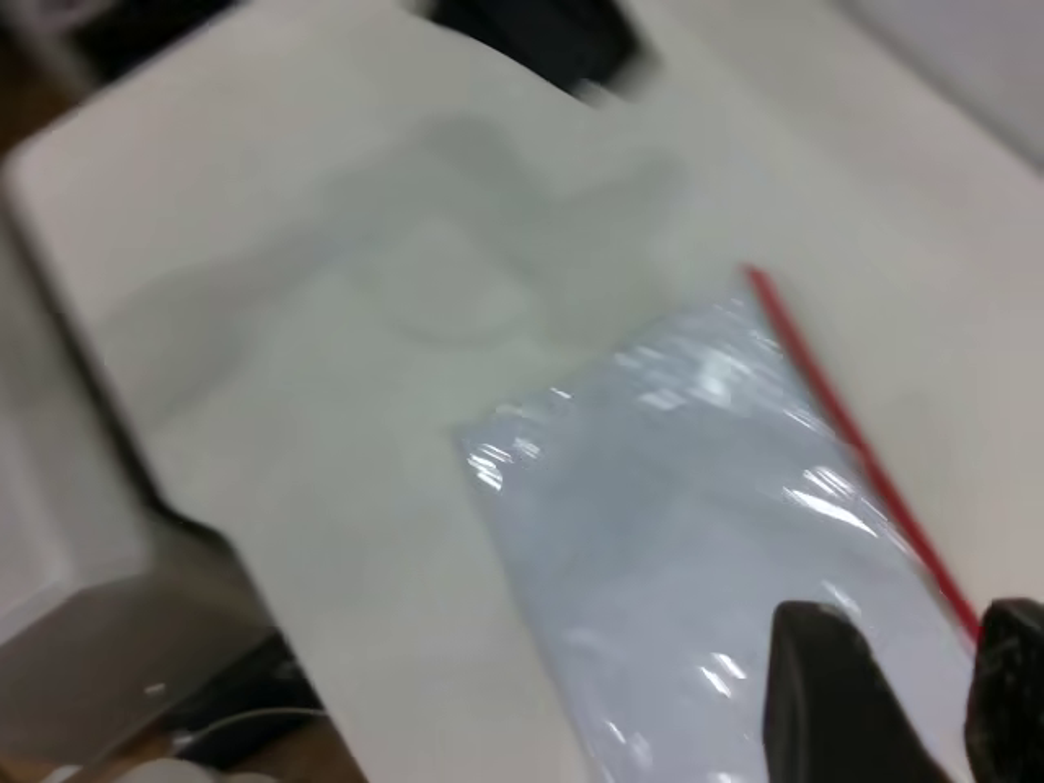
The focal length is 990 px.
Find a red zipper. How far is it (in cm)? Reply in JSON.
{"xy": [849, 431], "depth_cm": 62.4}
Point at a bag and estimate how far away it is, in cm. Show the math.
Position in the image: (703, 490)
Edges: (553, 676), (878, 502)
Apparent span = √((878 − 553)² + (676 − 502)²) = 369 px
Physical span ≈ 22.3 cm
Distance from the camera = focal length × physical span / apparent span = 990 × 22.3 / 369 = 59.8 cm
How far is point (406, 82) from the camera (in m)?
0.82
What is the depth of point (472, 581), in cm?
63.4
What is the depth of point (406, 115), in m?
0.80
